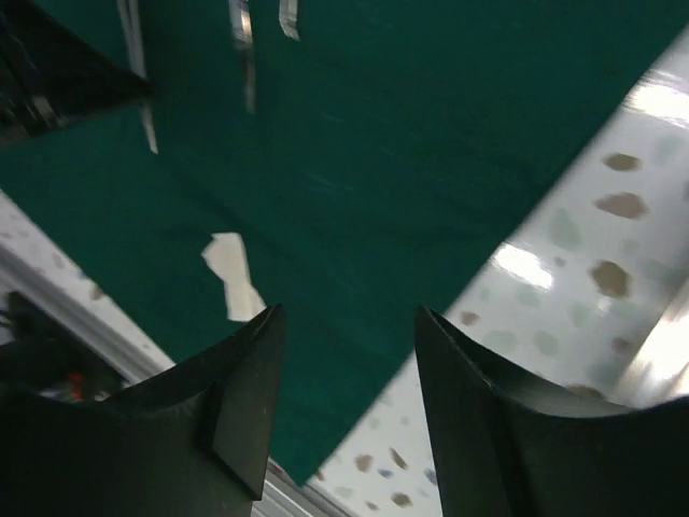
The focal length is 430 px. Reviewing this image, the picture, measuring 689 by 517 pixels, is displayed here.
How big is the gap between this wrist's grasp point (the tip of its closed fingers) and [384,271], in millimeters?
121

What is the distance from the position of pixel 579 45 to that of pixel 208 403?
212mm

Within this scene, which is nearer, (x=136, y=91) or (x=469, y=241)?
(x=469, y=241)

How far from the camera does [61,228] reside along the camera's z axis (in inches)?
16.70

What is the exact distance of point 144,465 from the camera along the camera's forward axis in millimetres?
55

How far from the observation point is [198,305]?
360 millimetres

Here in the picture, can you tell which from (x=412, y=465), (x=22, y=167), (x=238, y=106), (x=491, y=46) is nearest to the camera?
(x=491, y=46)

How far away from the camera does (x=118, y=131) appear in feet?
1.127

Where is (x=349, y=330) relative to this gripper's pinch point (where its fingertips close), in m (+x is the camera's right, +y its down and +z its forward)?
(-0.001, 0.027, 0.145)

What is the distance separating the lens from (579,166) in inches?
8.06

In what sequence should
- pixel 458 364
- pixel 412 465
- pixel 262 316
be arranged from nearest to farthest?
pixel 458 364 < pixel 262 316 < pixel 412 465

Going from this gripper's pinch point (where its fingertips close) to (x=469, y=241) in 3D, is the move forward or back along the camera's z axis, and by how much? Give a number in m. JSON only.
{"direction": "forward", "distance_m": 0.088}

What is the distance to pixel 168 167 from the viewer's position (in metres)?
0.329

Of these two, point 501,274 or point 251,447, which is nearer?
point 251,447

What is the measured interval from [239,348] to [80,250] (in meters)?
0.404

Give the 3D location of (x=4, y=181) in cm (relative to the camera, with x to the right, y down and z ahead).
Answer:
(-37.3, -9.0, 44.8)

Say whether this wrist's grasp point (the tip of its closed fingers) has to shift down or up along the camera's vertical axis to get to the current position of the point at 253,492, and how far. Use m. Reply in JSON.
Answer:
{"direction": "down", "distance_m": 0.039}

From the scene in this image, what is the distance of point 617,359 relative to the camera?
0.732 ft

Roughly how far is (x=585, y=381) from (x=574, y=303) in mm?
47

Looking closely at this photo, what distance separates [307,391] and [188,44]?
0.868 ft

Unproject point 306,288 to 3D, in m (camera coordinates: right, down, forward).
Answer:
(-0.033, 0.016, 0.301)

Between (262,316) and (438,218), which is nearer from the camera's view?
(262,316)

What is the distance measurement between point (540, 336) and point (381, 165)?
0.439 feet

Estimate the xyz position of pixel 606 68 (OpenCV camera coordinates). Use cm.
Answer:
(11.3, -8.8, 18.7)

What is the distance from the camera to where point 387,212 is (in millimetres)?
256

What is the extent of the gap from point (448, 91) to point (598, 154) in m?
0.080

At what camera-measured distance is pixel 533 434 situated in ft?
0.177
